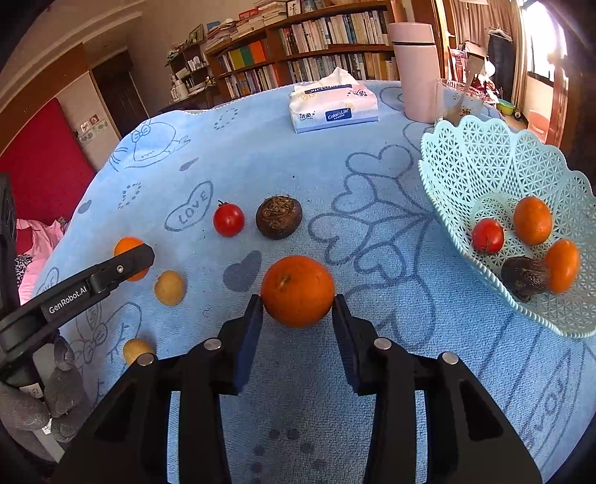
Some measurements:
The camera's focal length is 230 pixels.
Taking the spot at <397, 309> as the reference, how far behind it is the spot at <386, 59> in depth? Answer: 67.4 cm
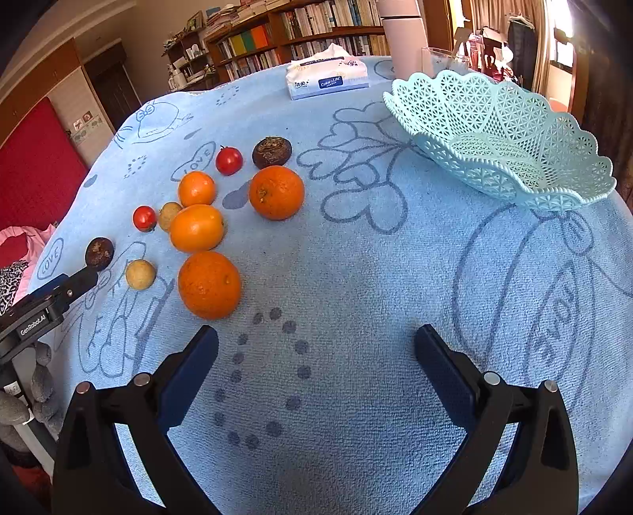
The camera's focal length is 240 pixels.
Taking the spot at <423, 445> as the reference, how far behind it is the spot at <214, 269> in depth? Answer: 4.8 cm
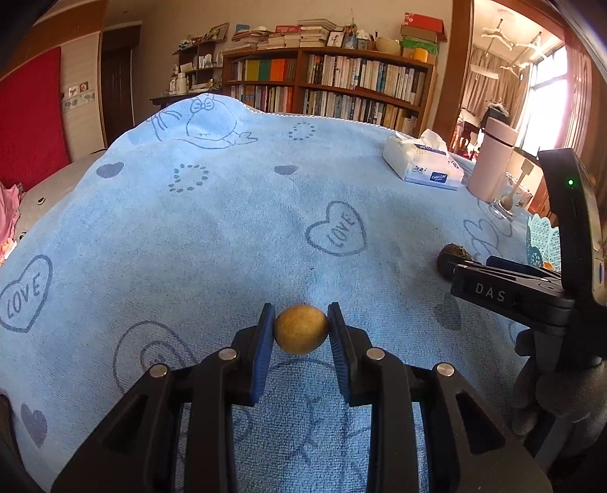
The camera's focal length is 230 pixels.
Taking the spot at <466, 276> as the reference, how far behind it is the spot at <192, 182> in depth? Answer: 12.3 cm
